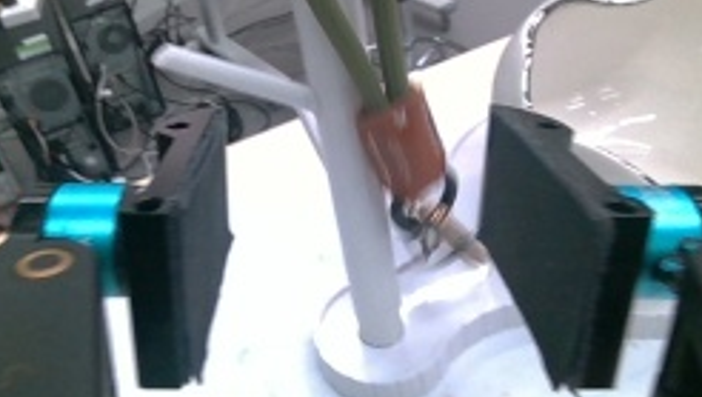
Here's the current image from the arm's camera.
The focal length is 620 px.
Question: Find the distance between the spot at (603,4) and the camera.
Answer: 0.270 metres

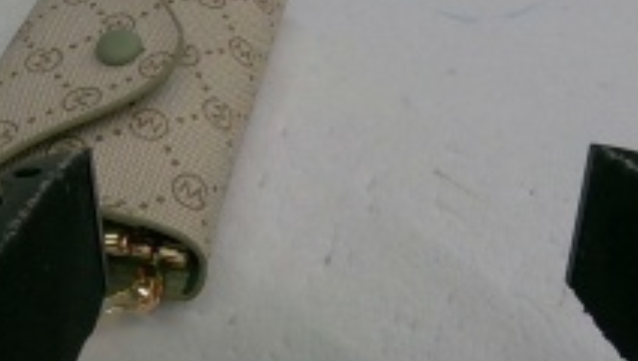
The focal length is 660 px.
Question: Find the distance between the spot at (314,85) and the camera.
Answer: 0.194 metres

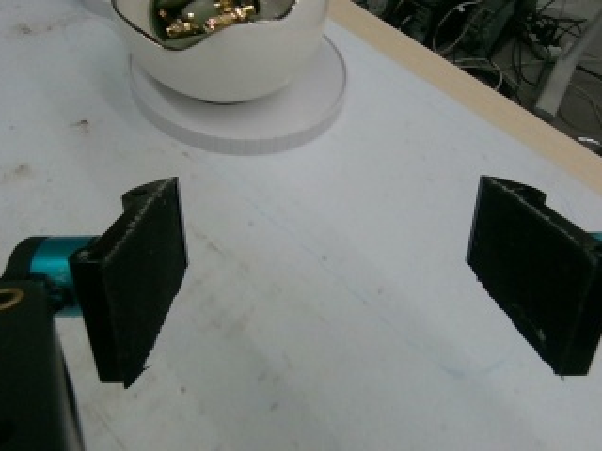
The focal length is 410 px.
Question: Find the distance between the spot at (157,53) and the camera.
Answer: 0.231 metres

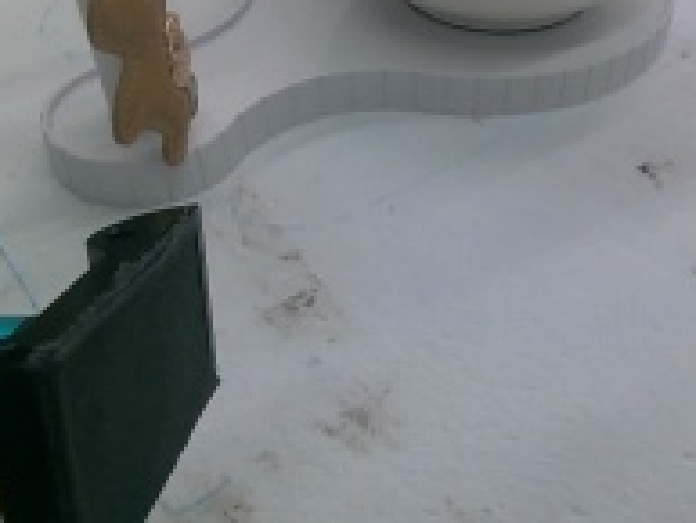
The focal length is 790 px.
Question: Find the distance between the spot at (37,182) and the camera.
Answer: 0.243 metres

